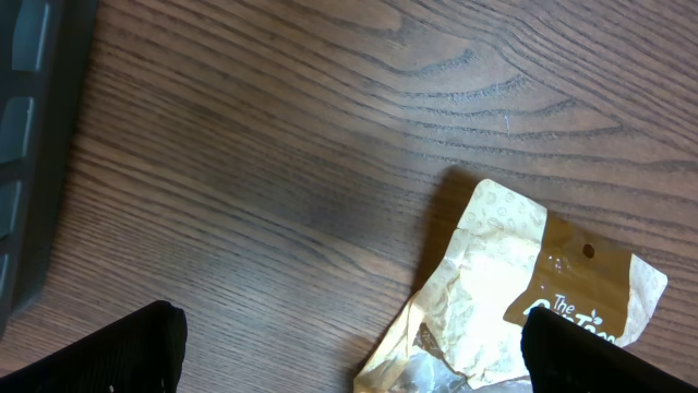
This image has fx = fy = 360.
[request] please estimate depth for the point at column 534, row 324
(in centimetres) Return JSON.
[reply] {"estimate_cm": 9.1}
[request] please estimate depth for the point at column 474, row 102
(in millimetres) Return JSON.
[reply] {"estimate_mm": 186}
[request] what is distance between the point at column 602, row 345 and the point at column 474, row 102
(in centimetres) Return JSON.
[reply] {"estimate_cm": 14.1}
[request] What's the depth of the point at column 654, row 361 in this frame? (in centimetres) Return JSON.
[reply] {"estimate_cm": 23.4}
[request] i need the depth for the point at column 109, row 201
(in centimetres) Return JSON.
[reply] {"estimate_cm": 19.9}
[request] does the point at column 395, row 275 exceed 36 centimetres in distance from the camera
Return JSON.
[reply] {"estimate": false}
